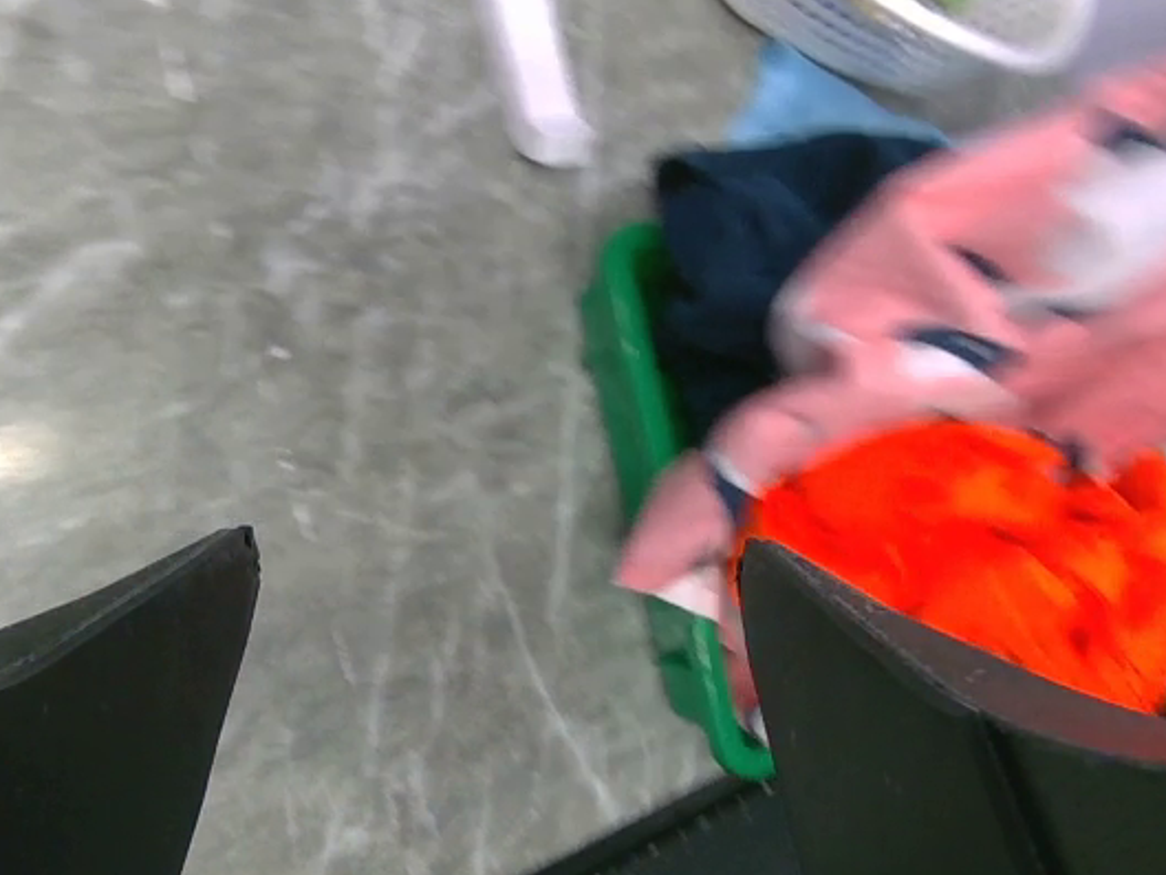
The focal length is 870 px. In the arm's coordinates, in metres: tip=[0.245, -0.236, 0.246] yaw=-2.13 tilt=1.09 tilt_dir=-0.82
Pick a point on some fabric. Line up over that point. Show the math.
Fabric: pixel (1089, 580)
Where the gripper would land: (274, 568)
Gap right in the image ≈ 0.286 m
Gap up in the image ≈ -0.003 m
Image right, in the arm's axes = (cos(yaw), sin(yaw)) = (cos(-2.13), sin(-2.13)) = (-0.531, -0.848)
Image up, in the arm's axes = (-sin(yaw), cos(yaw)) = (0.848, -0.531)
Move = gap right × image right + gap up × image up = 0.286 × (-0.531, -0.848) + (-0.003) × (0.848, -0.531) = (-0.154, -0.241) m
Target = tip + move = (0.245, -0.236) + (-0.154, -0.241) = (0.091, -0.477) m
Length of the move = √((-0.154)² + (-0.241)²) = 0.286 m
Lined up before the move (within 0.02 m)? 0.286 ≥ 0.02, so no
